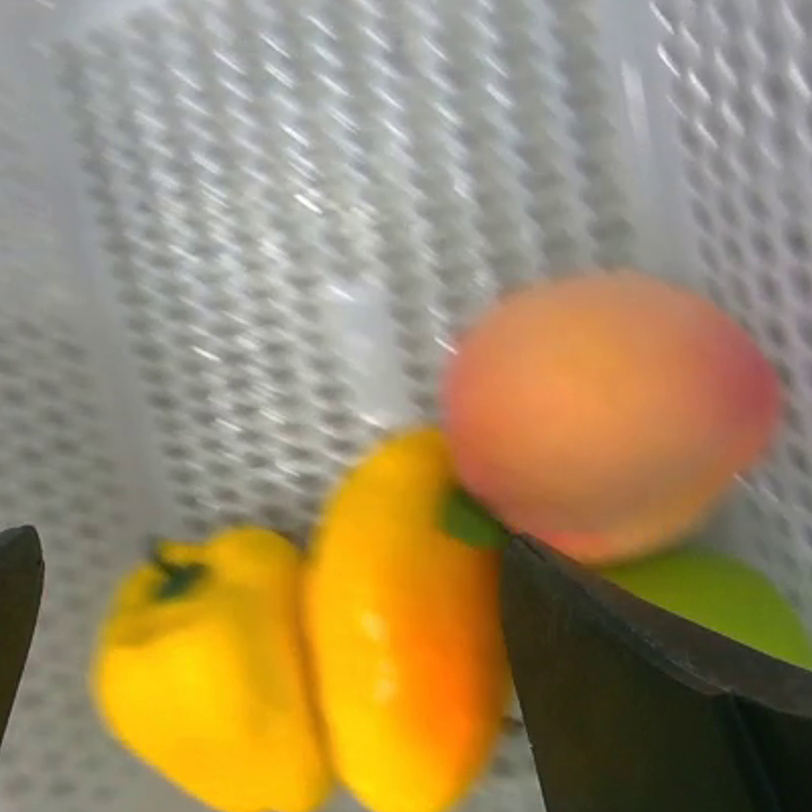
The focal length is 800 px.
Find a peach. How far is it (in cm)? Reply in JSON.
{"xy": [612, 400], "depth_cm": 17.5}
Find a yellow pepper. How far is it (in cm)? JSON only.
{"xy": [201, 664], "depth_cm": 22.8}
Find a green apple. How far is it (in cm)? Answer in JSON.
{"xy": [703, 587], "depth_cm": 19.2}
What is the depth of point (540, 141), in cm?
23.3
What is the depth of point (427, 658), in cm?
21.7
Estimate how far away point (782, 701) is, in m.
0.07
